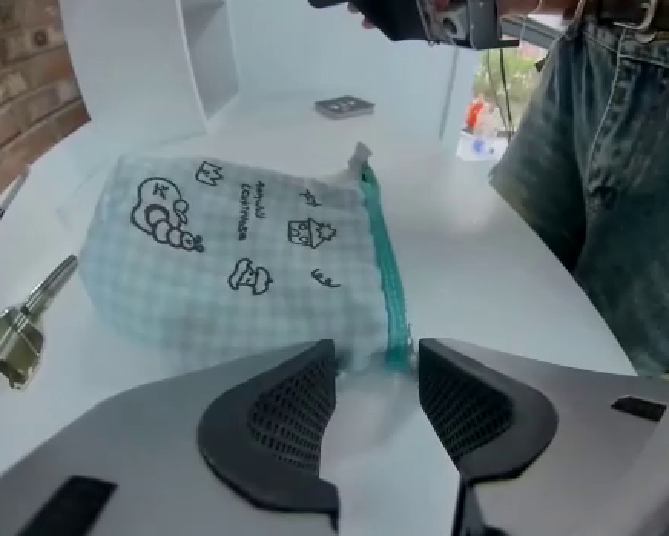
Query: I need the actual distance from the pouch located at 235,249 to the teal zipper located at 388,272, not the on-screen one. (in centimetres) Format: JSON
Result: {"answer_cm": 8.6}
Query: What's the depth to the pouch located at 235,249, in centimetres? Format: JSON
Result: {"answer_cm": 12.6}
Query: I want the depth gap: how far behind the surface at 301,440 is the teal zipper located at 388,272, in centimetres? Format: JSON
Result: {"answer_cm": 4.7}
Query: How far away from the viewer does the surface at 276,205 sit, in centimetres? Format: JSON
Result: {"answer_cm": 14.8}
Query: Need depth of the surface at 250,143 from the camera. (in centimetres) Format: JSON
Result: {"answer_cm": 29.1}
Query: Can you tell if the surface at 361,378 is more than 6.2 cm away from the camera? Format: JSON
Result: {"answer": true}
